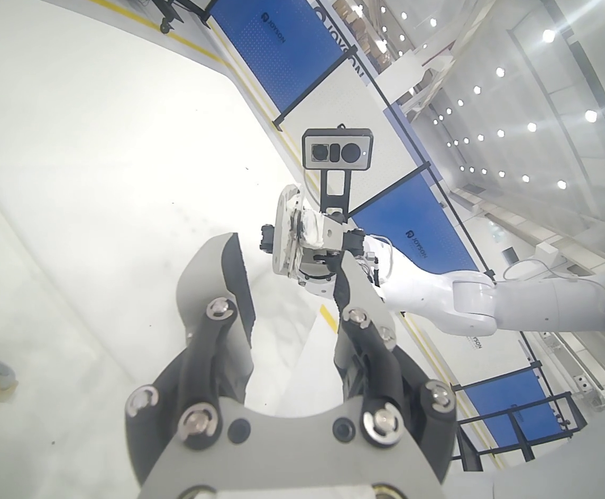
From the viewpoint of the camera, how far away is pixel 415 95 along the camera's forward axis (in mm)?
6142

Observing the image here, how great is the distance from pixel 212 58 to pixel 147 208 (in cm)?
308.7

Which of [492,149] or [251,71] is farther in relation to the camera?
[492,149]

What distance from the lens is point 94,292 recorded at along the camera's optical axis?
0.649 ft

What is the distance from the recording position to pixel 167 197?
1.015ft

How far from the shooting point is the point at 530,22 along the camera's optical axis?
10.701 feet

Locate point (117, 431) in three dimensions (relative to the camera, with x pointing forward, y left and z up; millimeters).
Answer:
(169, 136, -133)

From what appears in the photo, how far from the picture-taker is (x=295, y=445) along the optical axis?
59mm

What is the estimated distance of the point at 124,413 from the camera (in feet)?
0.582

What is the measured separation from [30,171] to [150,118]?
7.73 inches

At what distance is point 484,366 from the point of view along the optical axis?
3453 mm

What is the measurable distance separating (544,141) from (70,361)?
6177 mm

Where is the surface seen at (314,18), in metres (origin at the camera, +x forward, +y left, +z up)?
(2.593, -0.129, 2.420)

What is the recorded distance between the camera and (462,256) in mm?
3017

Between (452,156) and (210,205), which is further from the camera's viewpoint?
(452,156)

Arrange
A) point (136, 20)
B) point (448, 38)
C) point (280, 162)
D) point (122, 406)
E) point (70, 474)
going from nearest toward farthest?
point (70, 474)
point (122, 406)
point (280, 162)
point (136, 20)
point (448, 38)

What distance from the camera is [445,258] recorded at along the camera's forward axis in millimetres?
3092

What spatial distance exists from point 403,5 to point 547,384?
290.17 inches

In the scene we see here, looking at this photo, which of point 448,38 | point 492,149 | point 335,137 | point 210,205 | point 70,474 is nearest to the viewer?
point 70,474

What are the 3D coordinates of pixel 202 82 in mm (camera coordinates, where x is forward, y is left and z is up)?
(550, 219, 368)

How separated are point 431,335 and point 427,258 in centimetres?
122.0

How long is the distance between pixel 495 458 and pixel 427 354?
8.128 feet

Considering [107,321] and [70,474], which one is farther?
[107,321]
